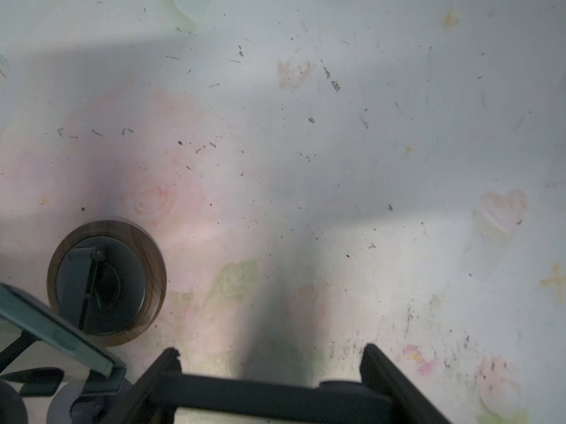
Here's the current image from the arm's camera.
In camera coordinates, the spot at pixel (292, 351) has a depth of nineteen centimetres.
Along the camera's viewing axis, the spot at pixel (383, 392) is seven centimetres out.
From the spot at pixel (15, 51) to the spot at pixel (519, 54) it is forty-one centimetres.
